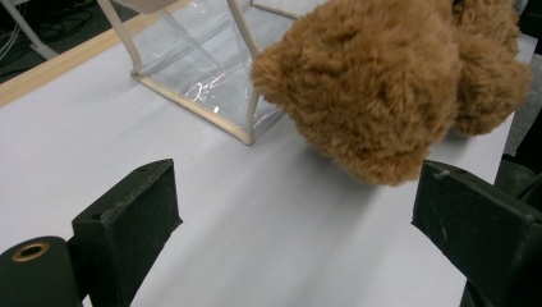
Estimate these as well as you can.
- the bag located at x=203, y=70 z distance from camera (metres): 0.368
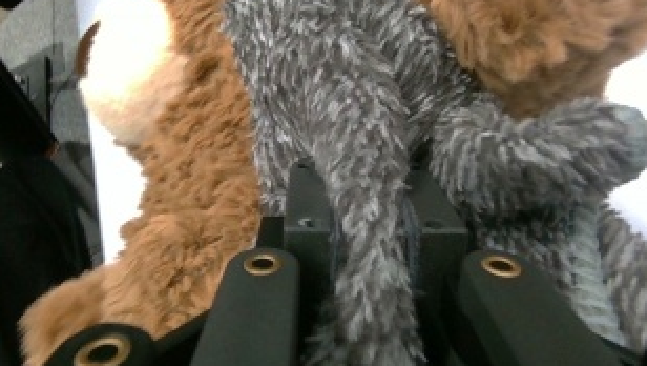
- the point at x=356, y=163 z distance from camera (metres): 0.086
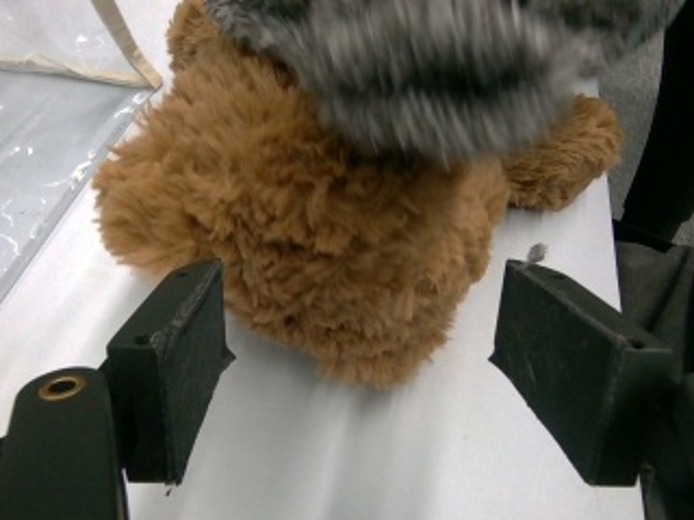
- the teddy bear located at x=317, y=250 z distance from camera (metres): 0.135
